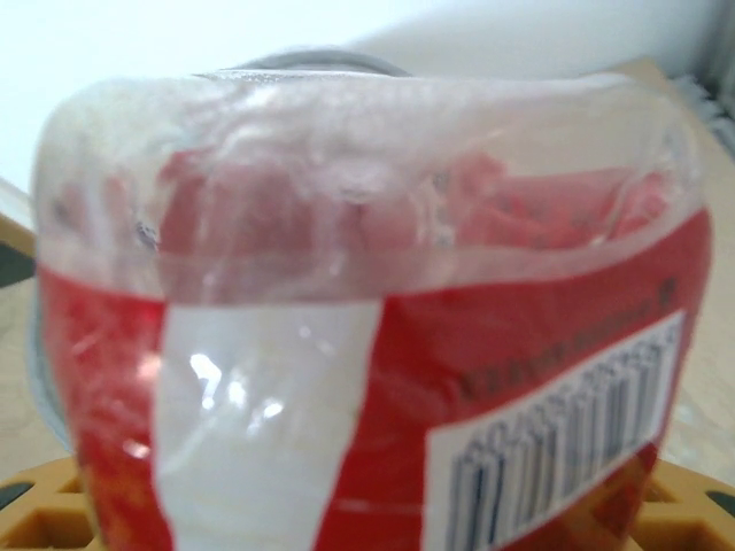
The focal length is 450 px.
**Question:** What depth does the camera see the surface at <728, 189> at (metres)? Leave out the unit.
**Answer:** 0.442

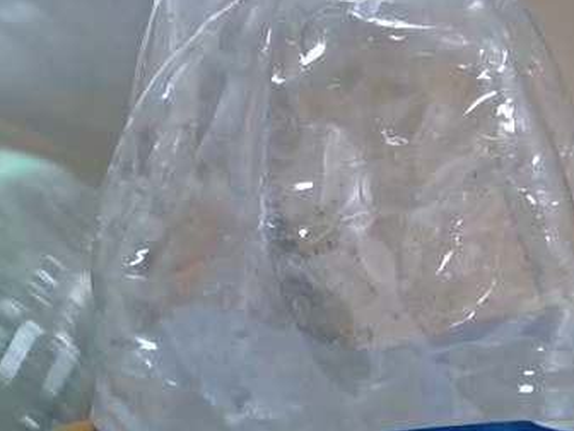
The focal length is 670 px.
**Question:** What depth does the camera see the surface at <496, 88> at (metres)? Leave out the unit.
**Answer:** 0.083

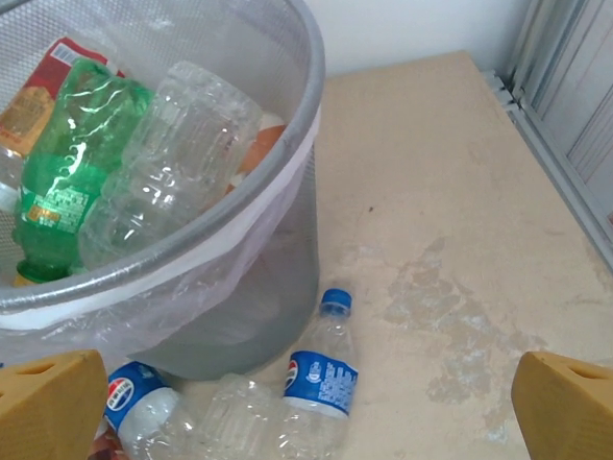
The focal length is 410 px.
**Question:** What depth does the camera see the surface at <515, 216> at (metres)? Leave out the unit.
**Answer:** 0.470

